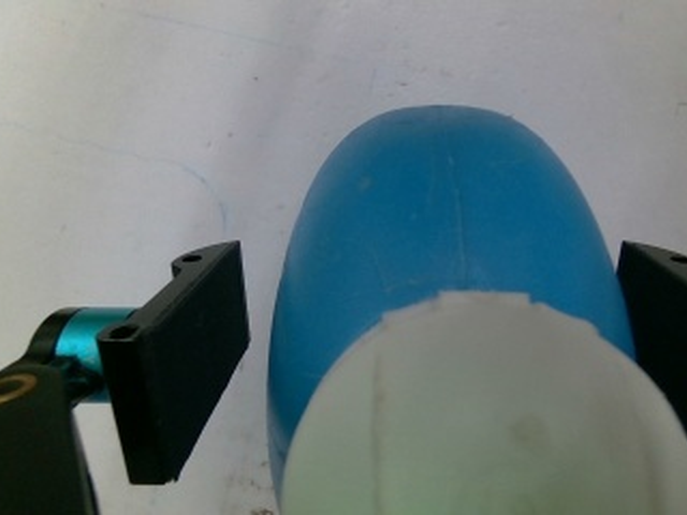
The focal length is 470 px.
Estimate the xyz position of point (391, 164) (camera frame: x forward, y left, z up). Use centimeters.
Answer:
(8.5, -0.9, 1.7)

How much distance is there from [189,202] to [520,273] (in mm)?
202

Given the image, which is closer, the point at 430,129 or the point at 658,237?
the point at 430,129

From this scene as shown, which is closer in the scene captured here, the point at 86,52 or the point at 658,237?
the point at 658,237

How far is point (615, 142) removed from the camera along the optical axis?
0.216 m

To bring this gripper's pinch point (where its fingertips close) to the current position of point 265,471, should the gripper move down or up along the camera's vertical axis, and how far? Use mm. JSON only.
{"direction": "down", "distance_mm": 94}

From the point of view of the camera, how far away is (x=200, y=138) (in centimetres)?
24.2

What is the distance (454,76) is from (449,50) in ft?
0.045

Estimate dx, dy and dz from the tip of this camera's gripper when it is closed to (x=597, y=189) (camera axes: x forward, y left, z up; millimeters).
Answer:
(103, -103, 40)

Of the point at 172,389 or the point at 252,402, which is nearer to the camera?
the point at 172,389

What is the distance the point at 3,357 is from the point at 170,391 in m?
0.217

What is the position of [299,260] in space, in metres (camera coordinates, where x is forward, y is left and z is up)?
(0.085, 0.008, -0.001)

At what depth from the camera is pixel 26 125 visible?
0.834ft

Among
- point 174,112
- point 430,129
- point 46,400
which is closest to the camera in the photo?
point 46,400

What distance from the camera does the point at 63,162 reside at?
25.0 cm

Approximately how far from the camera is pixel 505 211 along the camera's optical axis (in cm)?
7.6

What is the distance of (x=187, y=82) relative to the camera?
24.5 cm

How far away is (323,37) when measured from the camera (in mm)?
238

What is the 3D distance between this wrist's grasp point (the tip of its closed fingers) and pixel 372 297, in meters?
0.045

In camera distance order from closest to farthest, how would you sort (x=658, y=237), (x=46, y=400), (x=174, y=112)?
(x=46, y=400) → (x=658, y=237) → (x=174, y=112)

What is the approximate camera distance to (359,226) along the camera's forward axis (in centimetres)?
7.8

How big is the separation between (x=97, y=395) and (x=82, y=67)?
0.751ft

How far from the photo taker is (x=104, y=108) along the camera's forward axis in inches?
9.83

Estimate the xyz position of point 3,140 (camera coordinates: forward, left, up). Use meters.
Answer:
(0.255, 0.174, 0.060)

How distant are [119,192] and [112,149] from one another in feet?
0.074

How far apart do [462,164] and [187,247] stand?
0.184 m

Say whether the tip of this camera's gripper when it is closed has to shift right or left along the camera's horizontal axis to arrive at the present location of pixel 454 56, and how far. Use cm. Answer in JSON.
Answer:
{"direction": "right", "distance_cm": 3.5}
